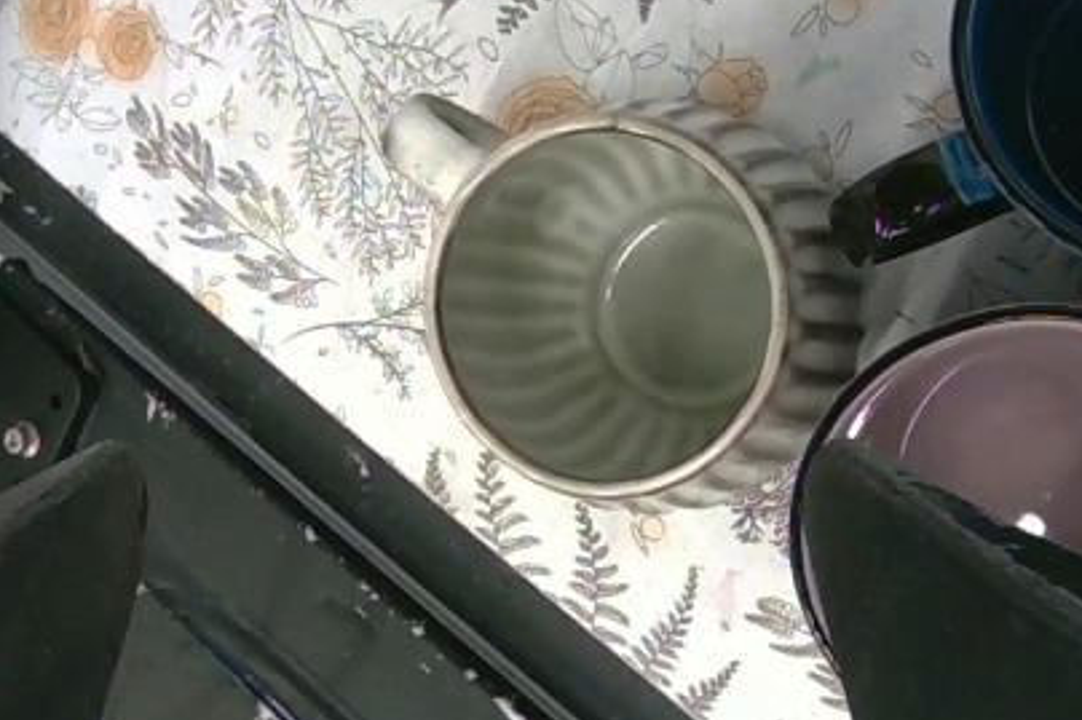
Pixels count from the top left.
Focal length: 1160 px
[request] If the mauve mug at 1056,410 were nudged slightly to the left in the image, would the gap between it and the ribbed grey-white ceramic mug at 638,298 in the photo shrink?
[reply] yes
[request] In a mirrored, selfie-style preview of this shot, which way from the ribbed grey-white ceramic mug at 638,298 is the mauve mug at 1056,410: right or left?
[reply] left
